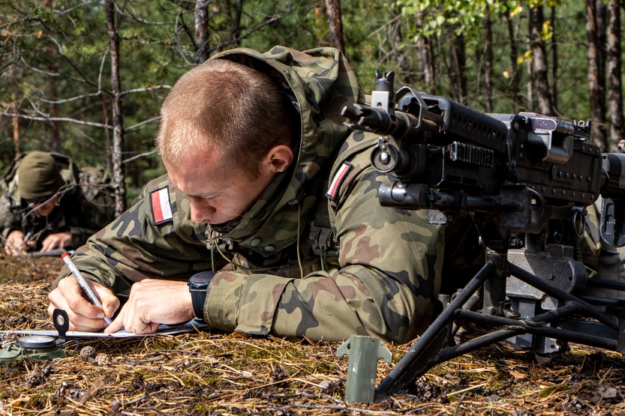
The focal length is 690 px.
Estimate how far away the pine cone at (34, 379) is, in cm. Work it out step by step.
Edges: (24, 378), (46, 378)
Real size ≈ 7.5 cm
Size in the image = 46 - 24 = 22 px
Distance from the camera = focal length × real size / size in the image = 690 × 7.5 / 22 = 235.2 cm
